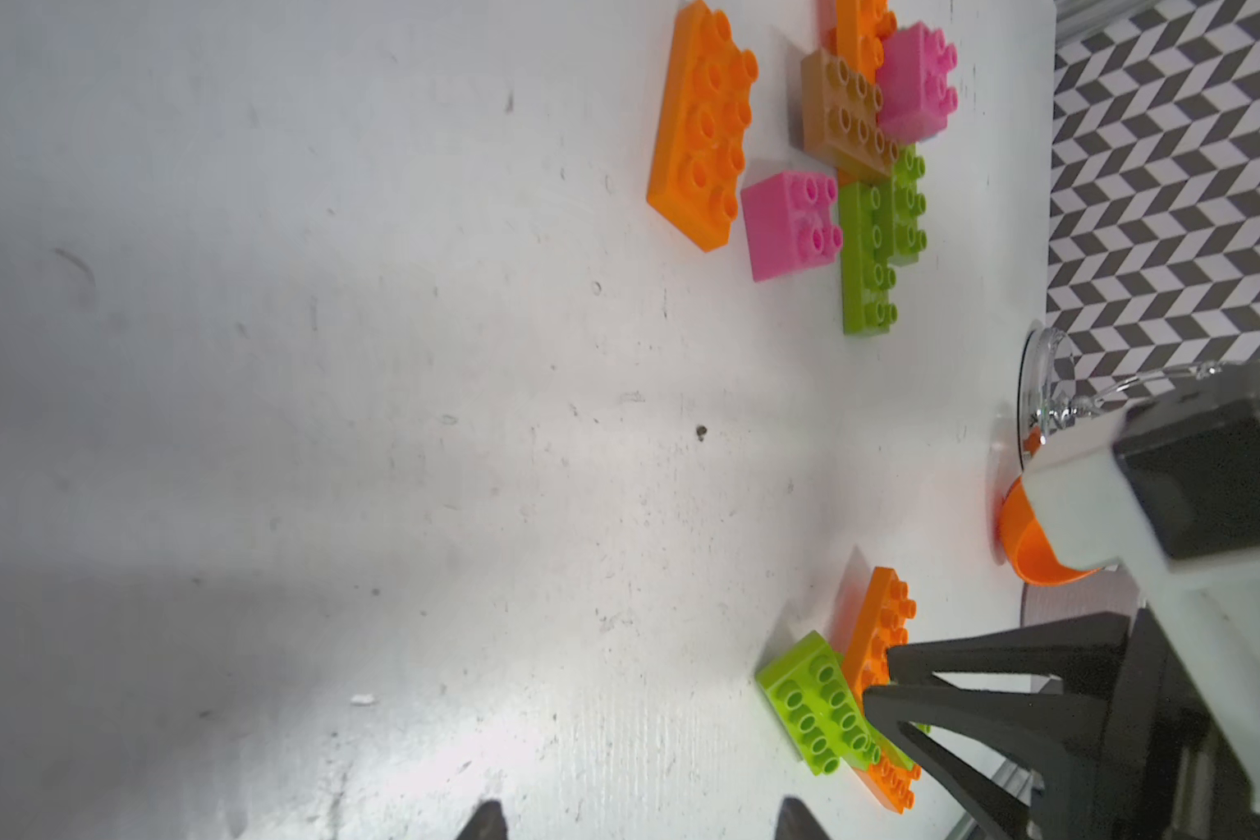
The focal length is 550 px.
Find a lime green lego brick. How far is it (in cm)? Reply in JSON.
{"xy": [805, 687], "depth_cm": 22.8}
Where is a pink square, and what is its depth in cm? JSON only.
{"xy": [794, 236], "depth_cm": 20.4}
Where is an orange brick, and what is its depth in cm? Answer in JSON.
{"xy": [707, 117], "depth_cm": 17.4}
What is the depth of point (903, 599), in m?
0.276
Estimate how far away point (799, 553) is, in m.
0.249
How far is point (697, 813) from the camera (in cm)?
20.5
